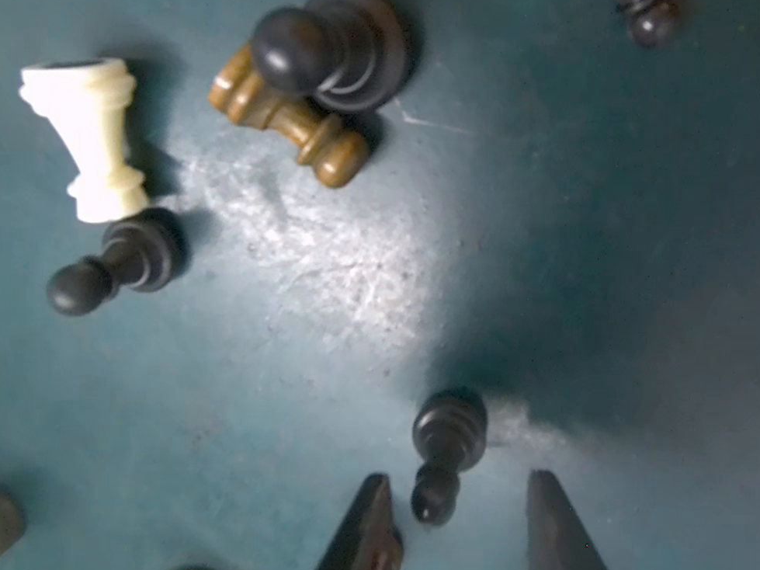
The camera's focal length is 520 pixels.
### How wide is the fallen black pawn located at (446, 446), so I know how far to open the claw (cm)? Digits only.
1.3

